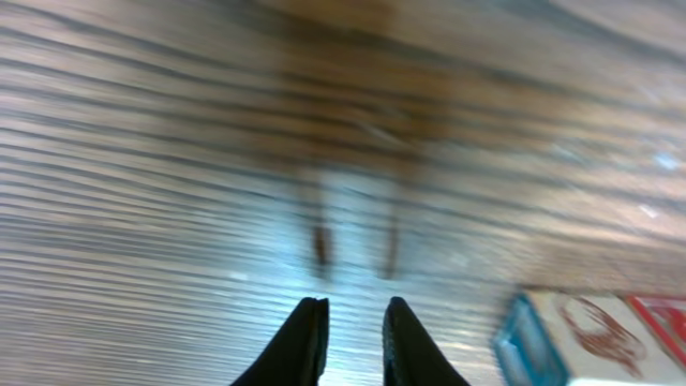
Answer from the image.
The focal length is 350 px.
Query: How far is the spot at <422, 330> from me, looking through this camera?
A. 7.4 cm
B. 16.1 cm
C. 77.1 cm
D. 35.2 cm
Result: A
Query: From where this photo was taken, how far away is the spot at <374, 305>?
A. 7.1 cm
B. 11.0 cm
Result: B
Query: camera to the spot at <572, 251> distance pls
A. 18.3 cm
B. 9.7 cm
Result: B
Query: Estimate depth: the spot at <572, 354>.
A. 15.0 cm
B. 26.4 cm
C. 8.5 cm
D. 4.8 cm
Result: C
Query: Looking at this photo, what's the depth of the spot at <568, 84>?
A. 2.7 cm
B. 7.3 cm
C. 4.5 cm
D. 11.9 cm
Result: B
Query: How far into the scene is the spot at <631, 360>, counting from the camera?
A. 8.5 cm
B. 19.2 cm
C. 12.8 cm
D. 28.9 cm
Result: A
